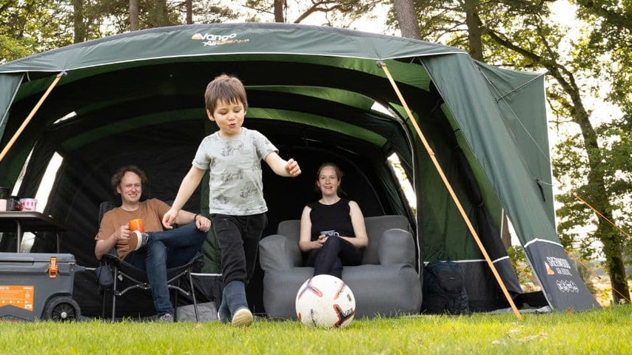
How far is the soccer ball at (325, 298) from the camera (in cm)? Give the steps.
Edge pixels: (295, 301), (355, 301)
Real size: about 28.9 cm
Size in pixels = 355 - 295 = 60 px
Focal length: about 740 px
Distance from the camera = focal length * real size / size in pixels = 740 * 28.9 / 60 = 356.4 cm
